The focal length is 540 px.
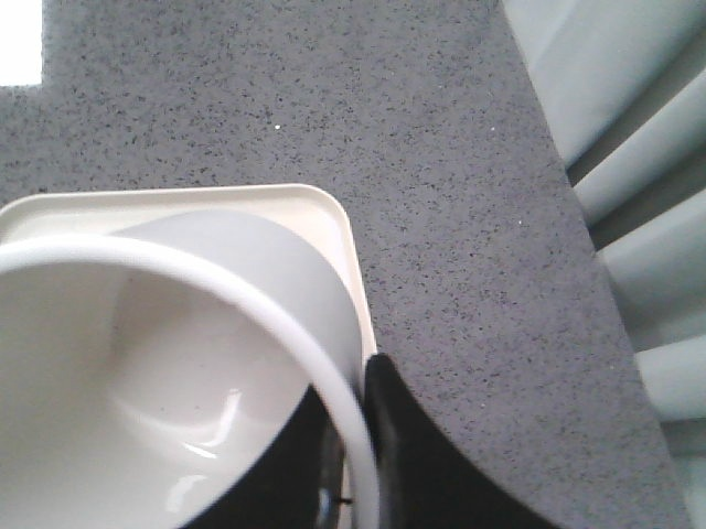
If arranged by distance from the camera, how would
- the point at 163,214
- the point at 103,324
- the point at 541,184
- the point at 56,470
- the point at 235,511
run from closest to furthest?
the point at 235,511
the point at 56,470
the point at 103,324
the point at 163,214
the point at 541,184

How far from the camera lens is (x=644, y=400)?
398mm

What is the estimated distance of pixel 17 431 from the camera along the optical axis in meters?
0.126

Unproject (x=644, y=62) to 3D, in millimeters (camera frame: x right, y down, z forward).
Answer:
(209, -135, 389)

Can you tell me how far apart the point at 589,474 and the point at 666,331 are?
12.8 centimetres

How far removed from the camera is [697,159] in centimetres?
38.5

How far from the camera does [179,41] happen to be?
412 mm

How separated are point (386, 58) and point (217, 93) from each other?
5.86 inches

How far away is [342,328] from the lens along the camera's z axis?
0.205 m

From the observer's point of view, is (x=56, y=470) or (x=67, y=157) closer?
(x=56, y=470)

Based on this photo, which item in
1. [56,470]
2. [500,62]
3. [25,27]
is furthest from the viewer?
[500,62]

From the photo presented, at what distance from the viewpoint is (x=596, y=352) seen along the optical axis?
40.4cm

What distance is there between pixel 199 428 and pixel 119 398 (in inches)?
0.97

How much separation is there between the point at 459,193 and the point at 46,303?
342mm

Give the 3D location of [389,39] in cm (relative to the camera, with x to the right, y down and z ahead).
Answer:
(3.5, -18.4, 47.2)

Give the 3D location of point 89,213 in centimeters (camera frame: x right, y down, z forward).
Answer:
(-16.1, -2.4, 34.0)

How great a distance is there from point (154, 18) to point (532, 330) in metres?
0.365

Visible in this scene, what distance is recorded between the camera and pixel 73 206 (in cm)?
33.5

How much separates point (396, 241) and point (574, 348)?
5.97 inches

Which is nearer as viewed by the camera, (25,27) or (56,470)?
(56,470)

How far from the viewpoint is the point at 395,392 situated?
0.096 m

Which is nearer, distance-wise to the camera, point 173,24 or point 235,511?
point 235,511

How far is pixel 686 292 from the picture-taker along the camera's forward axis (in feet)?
1.333
